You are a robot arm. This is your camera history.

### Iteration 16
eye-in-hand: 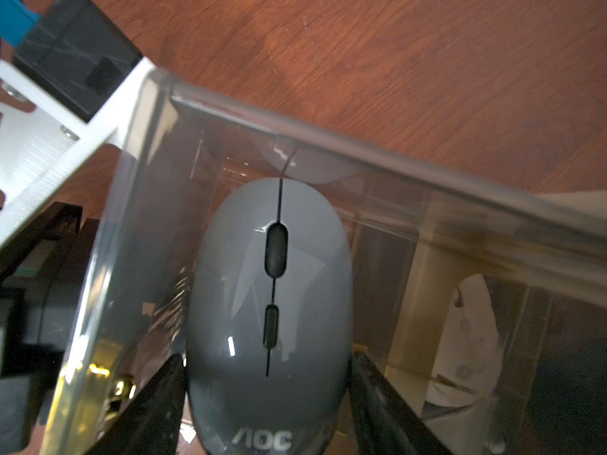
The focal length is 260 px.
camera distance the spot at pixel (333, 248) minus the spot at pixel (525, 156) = -149 mm
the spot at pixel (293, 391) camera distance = 79 mm

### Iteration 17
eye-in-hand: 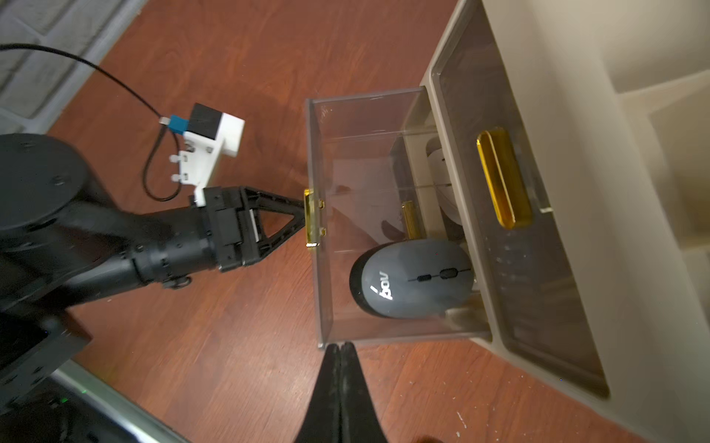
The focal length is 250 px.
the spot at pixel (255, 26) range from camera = 381 mm
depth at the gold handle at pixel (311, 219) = 191 mm
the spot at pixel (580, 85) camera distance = 91 mm
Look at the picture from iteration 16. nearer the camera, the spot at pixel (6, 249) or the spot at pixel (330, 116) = the spot at pixel (6, 249)
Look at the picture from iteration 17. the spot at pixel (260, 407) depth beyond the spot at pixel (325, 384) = 222 mm
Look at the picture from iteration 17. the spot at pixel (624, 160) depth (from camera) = 83 mm
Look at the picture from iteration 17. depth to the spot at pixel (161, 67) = 365 mm
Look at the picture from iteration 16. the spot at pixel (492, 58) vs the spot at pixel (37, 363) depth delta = 153 mm
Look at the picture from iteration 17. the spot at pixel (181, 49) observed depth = 370 mm
